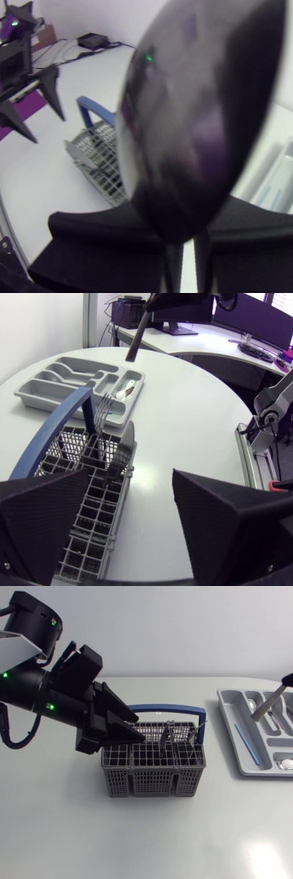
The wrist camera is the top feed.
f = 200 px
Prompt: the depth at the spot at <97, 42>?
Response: approx. 1.043 m

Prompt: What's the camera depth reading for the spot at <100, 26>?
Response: approx. 1.130 m

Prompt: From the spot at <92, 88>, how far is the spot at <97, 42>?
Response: approx. 0.468 m

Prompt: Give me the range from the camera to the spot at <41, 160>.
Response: approx. 0.557 m

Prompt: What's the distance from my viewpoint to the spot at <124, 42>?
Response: approx. 1.049 m

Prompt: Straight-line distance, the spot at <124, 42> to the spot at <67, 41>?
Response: approx. 0.612 m

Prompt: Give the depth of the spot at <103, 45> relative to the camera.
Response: approx. 1.065 m

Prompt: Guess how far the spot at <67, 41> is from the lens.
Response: approx. 1.324 m

